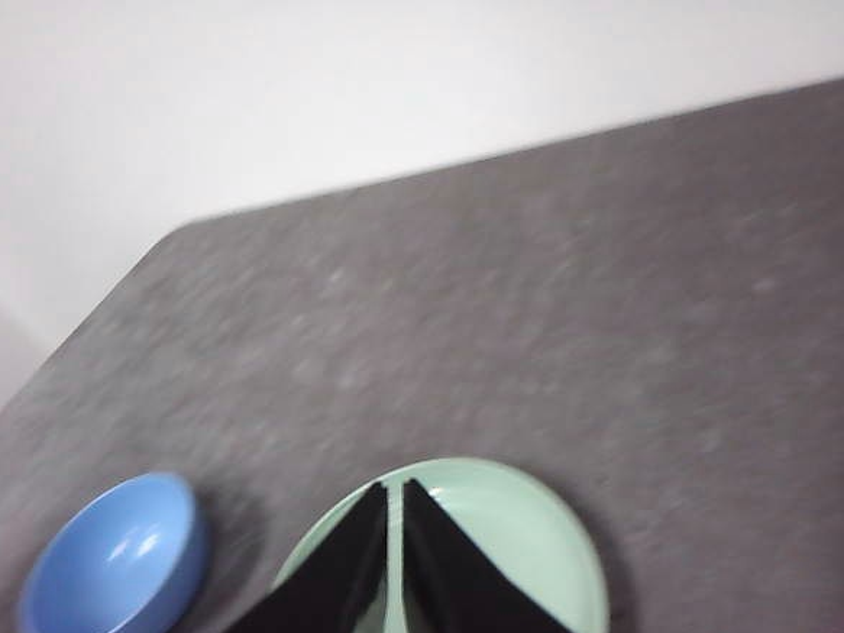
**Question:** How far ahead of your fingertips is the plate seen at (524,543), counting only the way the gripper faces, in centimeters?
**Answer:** Approx. 20.4 centimeters

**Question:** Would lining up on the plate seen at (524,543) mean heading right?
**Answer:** Yes

